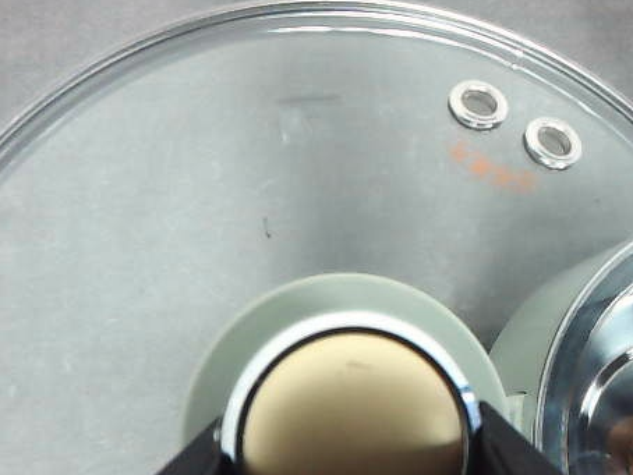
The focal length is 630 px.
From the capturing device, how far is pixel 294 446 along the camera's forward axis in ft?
0.339

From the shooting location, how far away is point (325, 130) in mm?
434

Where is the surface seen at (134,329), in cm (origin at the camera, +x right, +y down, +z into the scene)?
(-11.9, 6.1, 42.3)

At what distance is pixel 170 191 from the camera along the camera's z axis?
44.8 centimetres

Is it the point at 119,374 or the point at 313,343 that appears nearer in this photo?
the point at 313,343

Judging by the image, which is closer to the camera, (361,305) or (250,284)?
(361,305)

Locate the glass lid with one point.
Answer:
[177, 247]

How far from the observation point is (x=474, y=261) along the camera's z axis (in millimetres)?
428

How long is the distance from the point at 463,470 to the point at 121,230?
0.376 metres

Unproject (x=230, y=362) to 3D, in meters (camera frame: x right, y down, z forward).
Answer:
(-0.017, 0.025, 0.125)

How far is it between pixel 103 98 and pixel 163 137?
0.282 meters

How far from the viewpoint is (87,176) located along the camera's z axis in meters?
0.452

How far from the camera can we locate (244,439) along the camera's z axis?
105 mm

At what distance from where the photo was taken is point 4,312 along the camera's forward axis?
427mm

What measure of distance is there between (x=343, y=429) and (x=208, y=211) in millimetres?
353

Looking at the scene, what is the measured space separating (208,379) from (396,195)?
0.325 m

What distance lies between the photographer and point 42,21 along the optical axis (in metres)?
0.501

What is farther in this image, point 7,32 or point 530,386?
point 7,32
